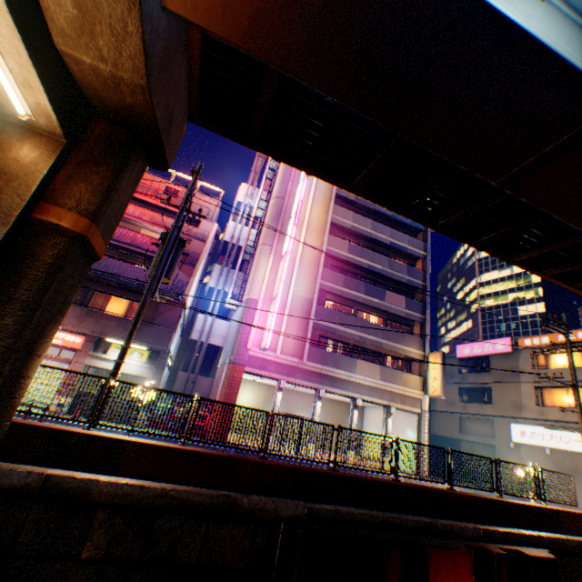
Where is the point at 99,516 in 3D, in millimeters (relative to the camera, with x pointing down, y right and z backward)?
(4855, -4129, -6277)

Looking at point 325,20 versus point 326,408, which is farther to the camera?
point 326,408

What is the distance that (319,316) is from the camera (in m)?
21.5

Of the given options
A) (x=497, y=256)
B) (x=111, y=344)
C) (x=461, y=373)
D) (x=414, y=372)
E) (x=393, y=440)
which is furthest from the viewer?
(x=461, y=373)

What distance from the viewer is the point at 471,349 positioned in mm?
31062

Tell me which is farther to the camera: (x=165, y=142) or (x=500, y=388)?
(x=500, y=388)

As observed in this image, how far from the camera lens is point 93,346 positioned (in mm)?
16250

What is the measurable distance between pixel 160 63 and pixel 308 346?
57.8 feet

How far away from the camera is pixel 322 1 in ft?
13.8

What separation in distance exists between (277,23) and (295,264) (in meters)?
17.6

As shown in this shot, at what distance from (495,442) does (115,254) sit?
35.2 meters

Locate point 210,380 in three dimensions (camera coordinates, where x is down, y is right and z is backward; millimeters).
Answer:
(6902, -6201, -22422)

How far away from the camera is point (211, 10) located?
457 centimetres

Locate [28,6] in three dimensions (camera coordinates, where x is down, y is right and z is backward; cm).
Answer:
(-393, -362, -402)

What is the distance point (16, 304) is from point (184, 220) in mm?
5739

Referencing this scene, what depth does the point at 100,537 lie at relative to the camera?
243 inches

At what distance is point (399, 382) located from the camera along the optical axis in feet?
72.7

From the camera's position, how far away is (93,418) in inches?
286

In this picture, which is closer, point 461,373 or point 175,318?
point 175,318

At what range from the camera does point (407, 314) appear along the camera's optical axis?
24.4 meters

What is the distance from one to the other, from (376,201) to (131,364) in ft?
51.1

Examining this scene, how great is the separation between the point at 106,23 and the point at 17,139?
292cm

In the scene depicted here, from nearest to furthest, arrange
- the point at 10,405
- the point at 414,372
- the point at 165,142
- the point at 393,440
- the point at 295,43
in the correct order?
the point at 295,43
the point at 10,405
the point at 165,142
the point at 393,440
the point at 414,372
